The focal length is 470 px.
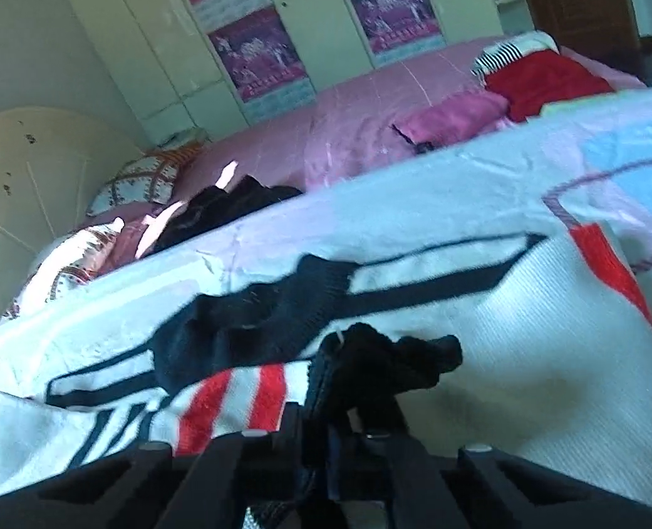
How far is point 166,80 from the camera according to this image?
7.662 ft

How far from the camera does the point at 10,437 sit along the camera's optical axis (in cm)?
28.4

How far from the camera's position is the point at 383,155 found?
1.048 m

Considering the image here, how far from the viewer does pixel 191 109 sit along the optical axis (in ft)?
7.973

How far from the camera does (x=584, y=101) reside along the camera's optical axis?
2.837ft

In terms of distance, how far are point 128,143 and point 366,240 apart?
225.1 centimetres

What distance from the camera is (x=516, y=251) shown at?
24.6 cm

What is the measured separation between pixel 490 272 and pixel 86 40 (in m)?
2.644

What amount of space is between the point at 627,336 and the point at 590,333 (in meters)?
0.017

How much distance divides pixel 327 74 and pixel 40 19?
1531mm

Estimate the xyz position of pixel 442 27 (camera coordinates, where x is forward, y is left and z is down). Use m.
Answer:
(2.167, -0.606, -1.249)

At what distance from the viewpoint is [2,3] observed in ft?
4.937

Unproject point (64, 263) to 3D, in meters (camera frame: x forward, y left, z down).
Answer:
(1.170, 0.735, -0.014)

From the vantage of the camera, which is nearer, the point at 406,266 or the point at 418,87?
the point at 406,266

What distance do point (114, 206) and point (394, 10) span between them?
1.652 m

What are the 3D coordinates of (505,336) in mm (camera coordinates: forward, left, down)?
(207, -85, 33)

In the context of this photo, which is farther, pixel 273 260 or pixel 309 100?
pixel 309 100

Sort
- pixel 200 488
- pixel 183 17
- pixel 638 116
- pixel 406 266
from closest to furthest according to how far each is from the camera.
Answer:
pixel 200 488, pixel 406 266, pixel 638 116, pixel 183 17

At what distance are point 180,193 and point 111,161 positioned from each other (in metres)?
0.661

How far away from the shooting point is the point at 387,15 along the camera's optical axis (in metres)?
2.146

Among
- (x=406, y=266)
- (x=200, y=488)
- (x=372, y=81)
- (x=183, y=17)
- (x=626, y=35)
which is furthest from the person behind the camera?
(x=626, y=35)

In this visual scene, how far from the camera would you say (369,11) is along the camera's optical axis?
2.139 meters

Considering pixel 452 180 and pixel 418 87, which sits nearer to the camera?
pixel 452 180
